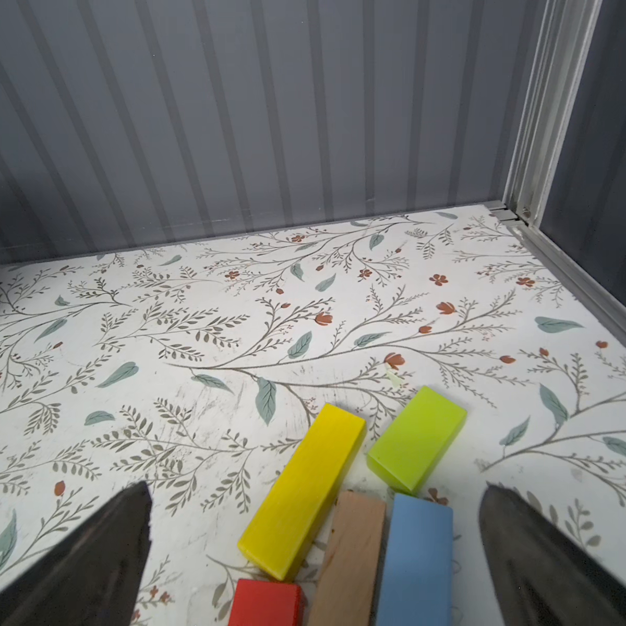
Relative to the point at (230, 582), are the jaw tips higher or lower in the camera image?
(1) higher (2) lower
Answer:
(1) higher
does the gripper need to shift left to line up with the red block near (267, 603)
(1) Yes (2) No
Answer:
(1) Yes
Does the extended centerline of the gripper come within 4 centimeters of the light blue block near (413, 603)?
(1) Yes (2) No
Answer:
(2) No
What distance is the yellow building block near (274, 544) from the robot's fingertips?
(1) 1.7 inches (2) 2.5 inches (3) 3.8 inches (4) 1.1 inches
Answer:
(3) 3.8 inches
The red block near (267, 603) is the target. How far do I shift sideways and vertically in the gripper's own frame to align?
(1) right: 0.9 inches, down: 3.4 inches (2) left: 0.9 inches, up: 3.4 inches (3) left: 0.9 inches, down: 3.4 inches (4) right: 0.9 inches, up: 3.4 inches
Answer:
(3) left: 0.9 inches, down: 3.4 inches
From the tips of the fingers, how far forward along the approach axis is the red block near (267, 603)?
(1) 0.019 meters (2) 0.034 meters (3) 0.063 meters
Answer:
(1) 0.019 meters
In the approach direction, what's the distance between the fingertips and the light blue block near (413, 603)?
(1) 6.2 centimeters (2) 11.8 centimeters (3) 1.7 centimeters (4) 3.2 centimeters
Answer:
(3) 1.7 centimeters
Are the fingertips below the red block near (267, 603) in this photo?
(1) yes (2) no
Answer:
(2) no
